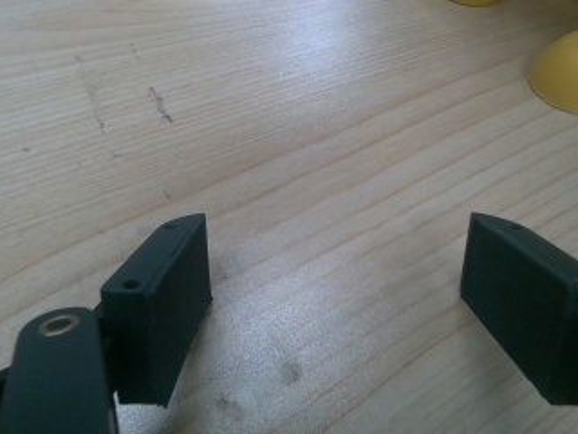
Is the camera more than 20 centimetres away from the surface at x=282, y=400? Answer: No.
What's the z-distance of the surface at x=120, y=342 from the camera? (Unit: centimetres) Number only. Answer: 6.5
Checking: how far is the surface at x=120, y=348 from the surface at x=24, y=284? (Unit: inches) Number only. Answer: 2.4
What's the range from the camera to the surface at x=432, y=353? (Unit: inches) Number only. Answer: 4.0
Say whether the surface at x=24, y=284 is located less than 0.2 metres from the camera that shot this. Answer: Yes.
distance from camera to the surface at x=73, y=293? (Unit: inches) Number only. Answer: 4.2
